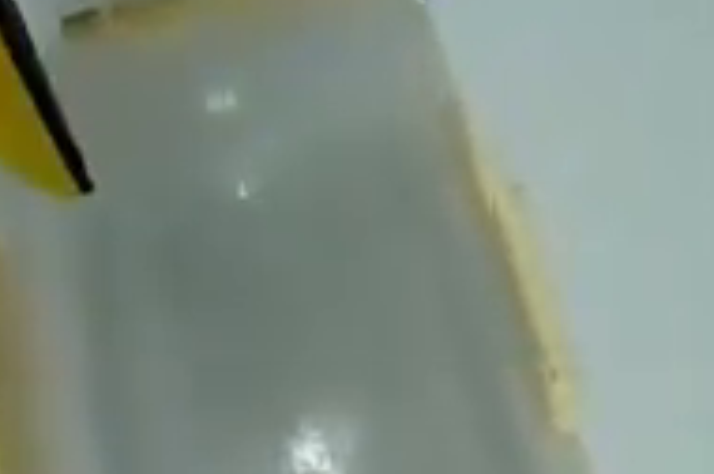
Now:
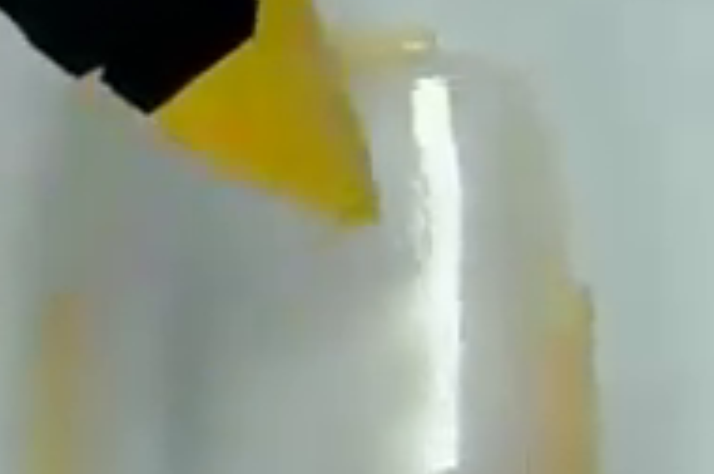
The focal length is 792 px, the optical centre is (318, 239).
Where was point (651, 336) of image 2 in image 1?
[560, 206]
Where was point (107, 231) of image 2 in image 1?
[7, 222]
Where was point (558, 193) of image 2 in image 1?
[440, 99]
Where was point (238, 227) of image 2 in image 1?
[141, 189]
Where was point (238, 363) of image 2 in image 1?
[170, 316]
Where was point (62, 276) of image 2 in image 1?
out of view
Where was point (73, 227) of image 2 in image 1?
out of view
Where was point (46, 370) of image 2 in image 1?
out of view
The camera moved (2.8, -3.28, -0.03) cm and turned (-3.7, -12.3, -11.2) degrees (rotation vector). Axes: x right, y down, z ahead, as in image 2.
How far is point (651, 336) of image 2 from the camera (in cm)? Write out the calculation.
Match in image 1: (560, 206)
Lens distortion: too large to triangulate
Depth by eye ≈ 21.2 cm
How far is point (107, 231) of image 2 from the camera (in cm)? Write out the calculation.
Match in image 1: (7, 222)
Lens distortion: too large to triangulate
Depth by eye ≈ 25.7 cm
